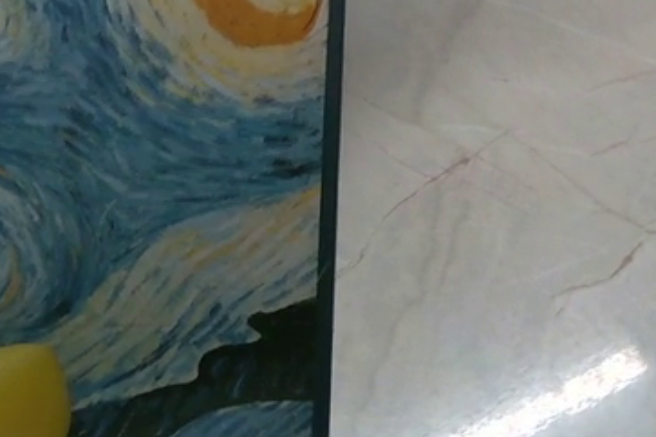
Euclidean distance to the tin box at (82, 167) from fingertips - 0.055 metres
